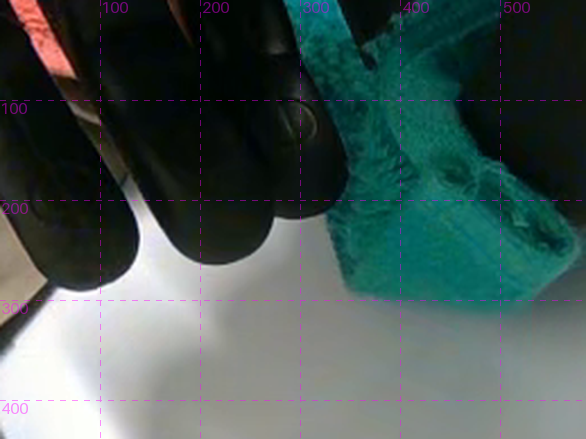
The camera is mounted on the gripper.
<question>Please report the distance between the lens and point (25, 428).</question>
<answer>18.5 cm</answer>
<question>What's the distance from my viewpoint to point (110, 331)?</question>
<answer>18.9 cm</answer>
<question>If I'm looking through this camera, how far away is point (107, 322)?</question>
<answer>19.1 cm</answer>
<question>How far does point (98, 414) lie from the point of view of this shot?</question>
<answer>17.4 cm</answer>
